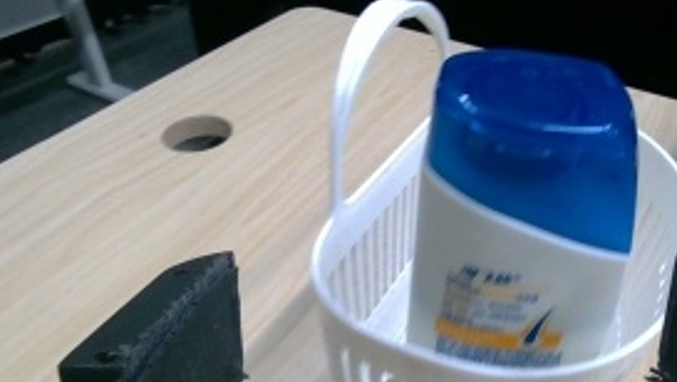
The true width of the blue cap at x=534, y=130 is 4 cm.
